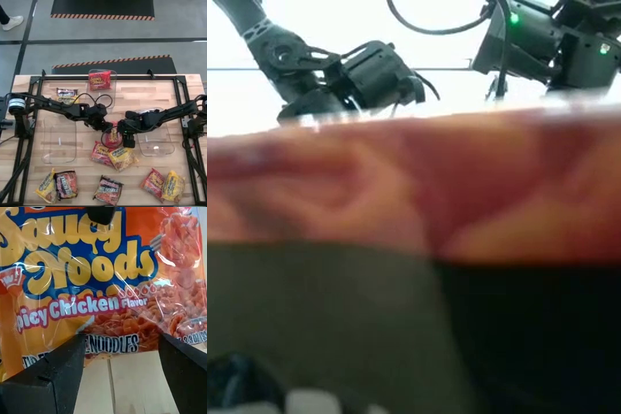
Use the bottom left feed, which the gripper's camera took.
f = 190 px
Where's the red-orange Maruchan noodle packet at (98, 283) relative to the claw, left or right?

Left.

